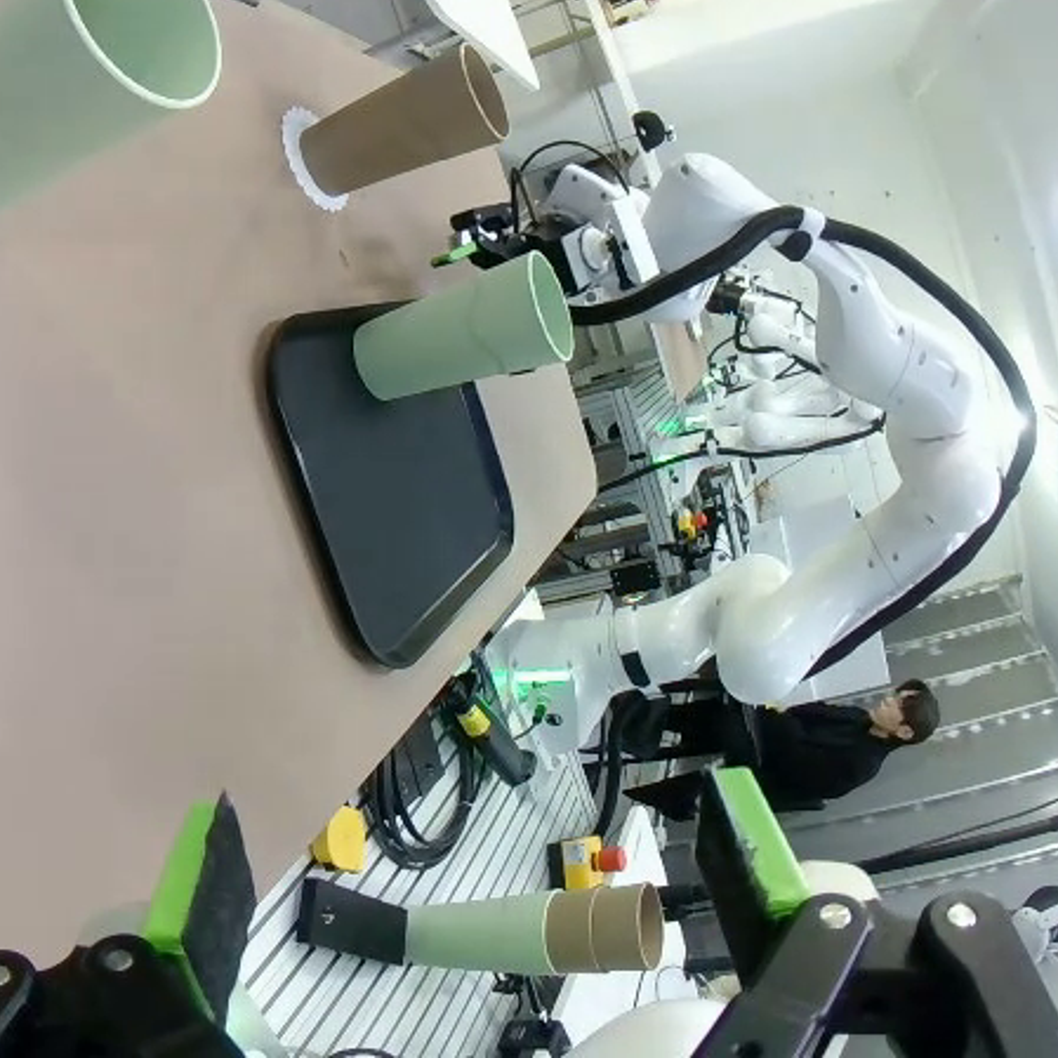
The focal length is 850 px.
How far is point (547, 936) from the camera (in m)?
0.711
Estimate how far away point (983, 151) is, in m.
3.694
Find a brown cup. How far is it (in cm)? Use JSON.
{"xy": [434, 114], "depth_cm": 59.9}
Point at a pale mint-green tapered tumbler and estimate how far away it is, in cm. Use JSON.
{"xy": [31, 57], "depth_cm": 22.4}
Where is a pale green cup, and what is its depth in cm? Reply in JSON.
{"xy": [503, 321], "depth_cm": 59.7}
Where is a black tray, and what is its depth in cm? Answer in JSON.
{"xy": [404, 493], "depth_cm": 68.6}
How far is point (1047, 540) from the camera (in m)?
4.282
